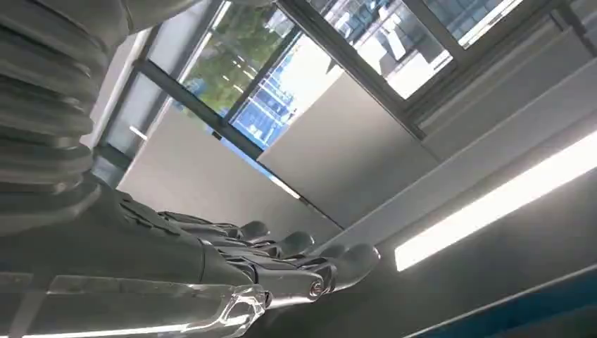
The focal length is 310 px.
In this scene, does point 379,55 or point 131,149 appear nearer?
point 379,55

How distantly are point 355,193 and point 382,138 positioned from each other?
685 millimetres

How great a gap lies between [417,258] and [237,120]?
2.130m

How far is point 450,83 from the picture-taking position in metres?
2.551

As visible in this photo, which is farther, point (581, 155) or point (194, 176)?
point (194, 176)

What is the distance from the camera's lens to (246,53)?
2779 mm

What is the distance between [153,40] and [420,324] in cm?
337.8

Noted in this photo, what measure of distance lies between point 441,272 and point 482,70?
1715 mm

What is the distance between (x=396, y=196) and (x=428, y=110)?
849 millimetres

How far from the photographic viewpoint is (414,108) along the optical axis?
8.880ft

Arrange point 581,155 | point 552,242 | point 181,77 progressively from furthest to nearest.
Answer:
point 181,77, point 552,242, point 581,155

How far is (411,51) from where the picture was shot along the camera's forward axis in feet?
8.337

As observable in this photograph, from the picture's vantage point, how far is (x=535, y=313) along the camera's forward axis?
1268 mm

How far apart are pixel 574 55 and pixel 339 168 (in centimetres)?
206.7

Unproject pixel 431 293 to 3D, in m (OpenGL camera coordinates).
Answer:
(1.104, -1.035, -2.551)

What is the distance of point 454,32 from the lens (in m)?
2.413

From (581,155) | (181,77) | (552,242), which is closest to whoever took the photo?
(581,155)

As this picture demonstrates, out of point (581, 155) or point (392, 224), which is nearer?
point (581, 155)

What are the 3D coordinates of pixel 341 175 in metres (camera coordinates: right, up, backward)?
(0.425, -0.046, -3.124)

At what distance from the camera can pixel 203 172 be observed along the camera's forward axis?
10.748 ft

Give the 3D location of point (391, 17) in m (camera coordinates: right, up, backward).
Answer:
(0.727, 1.233, -2.423)

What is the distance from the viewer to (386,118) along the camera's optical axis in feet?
9.066

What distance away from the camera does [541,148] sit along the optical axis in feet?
8.301
